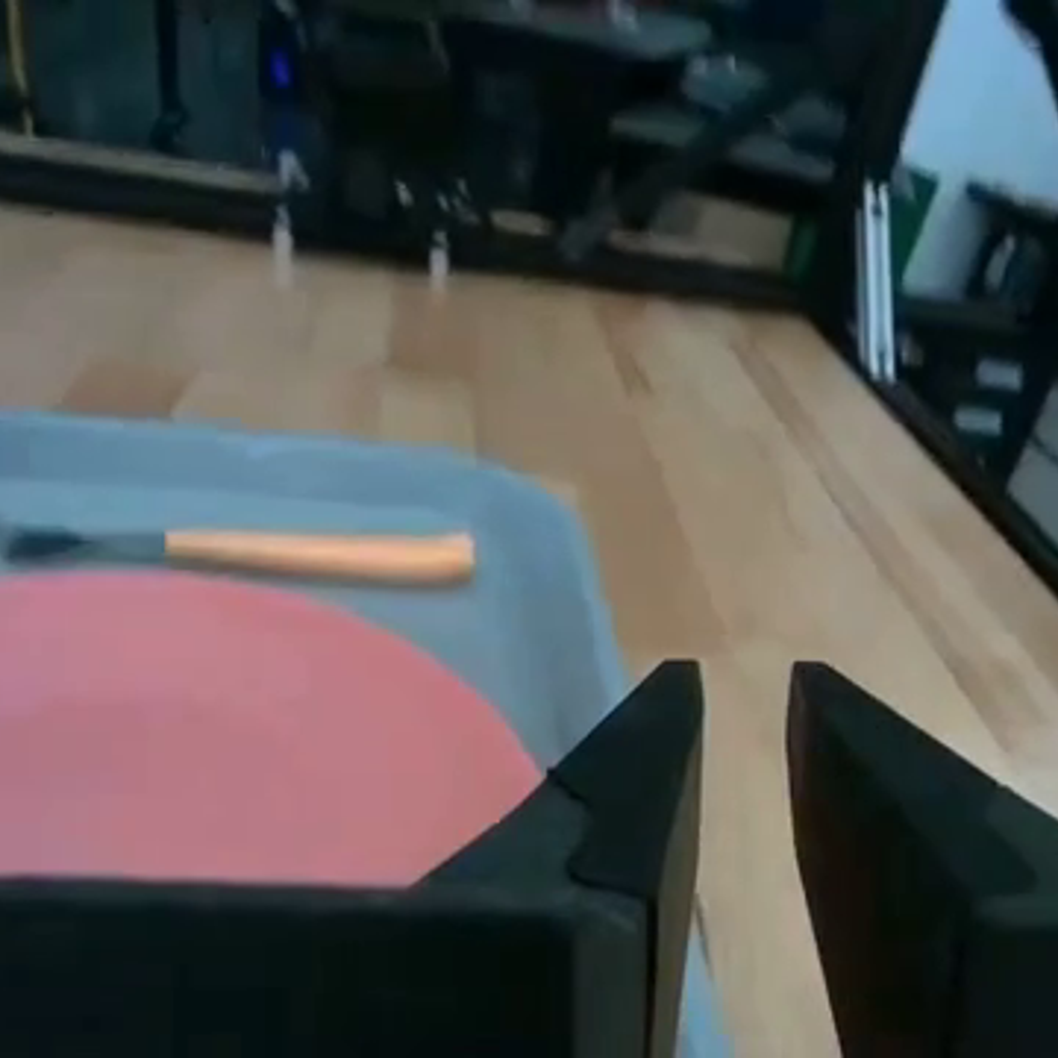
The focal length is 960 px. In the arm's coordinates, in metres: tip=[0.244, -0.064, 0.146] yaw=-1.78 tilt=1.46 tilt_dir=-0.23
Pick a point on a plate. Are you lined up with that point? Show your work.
Plate: at (86, 739)
Where the gripper would land if lowered straight down: below the picture
Offset right in the picture ≈ -0.142 m
Offset up in the picture ≈ 0.122 m
Picture right, in the arm's axes = (cos(yaw), sin(yaw)) = (cos(-1.78), sin(-1.78)) = (-0.208, -0.978)
Picture up, in the arm's axes = (-sin(yaw), cos(yaw)) = (0.978, -0.208)
Move = offset right × picture right + offset up × picture up = -0.142 × (-0.208, -0.978) + 0.122 × (0.978, -0.208) = (0.149, 0.113) m
Target = tip + move = (0.244, -0.064) + (0.149, 0.113) = (0.393, 0.049) m
Distance to move = √(0.149² + 0.113²) = 0.187 m
Lined up (within 0.02 m)? 0.187 ≥ 0.02, so no
